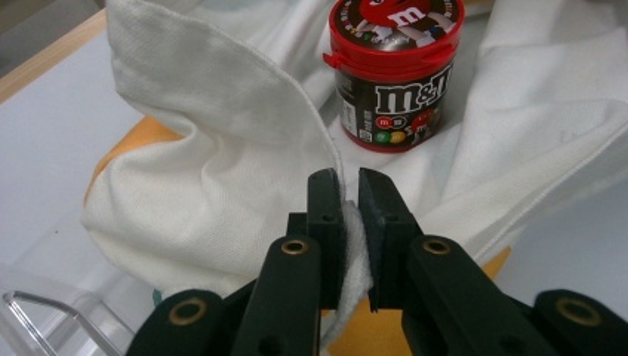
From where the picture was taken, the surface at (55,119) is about 0.269 m away.
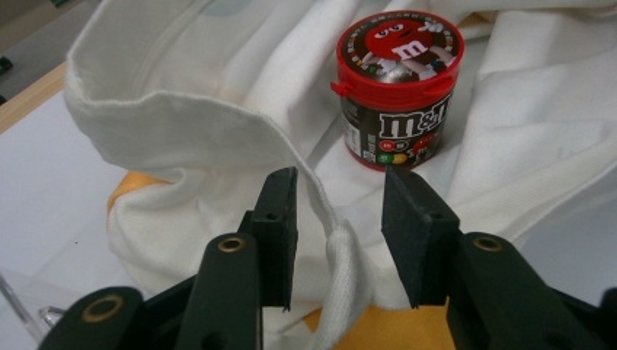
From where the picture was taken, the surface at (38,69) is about 1.546 m away.
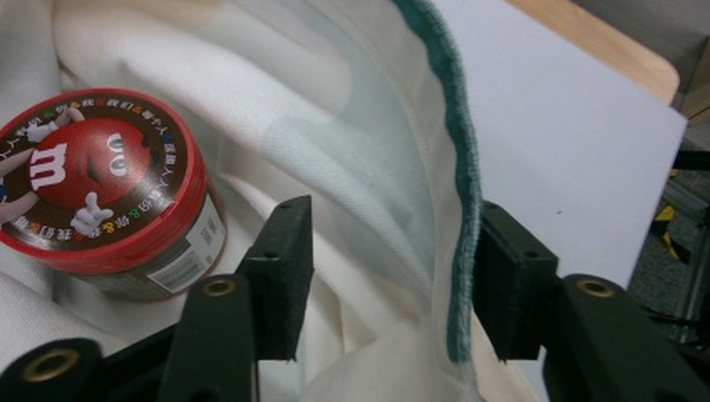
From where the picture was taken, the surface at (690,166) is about 0.972 m away.
